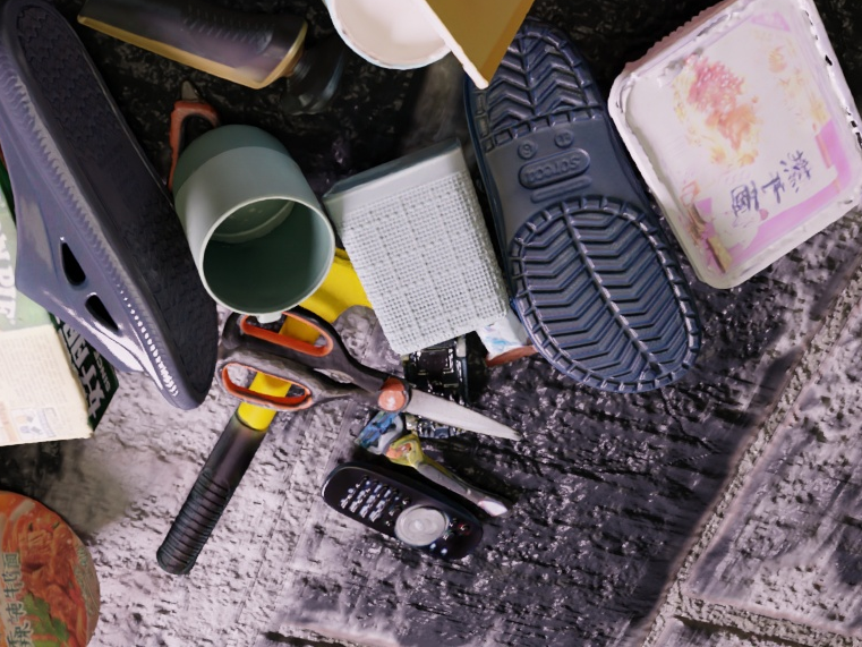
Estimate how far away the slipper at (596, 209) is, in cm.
67.5
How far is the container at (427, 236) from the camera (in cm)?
66.4
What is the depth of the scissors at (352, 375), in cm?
72.1
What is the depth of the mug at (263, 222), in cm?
65.2
